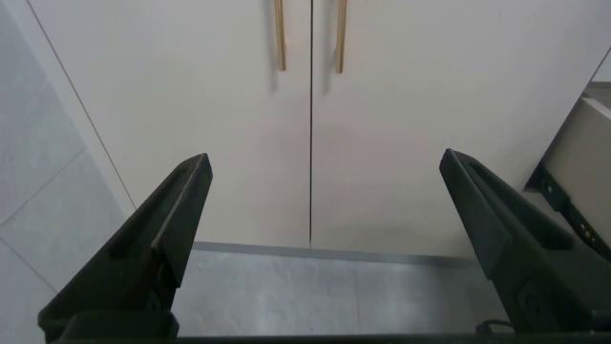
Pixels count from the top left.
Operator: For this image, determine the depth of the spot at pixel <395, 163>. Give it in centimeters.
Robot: Close to 59.1 centimeters.
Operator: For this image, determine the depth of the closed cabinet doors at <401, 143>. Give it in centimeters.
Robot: Close to 56.0 centimeters.
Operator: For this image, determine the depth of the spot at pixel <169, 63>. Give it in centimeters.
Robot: Close to 48.7 centimeters.
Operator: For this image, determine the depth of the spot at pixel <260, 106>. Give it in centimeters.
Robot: Close to 52.9 centimeters.
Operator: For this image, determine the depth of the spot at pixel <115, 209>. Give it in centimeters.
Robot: Close to 71.7 centimeters.
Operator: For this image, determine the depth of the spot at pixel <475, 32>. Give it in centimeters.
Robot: Close to 42.5 centimeters.
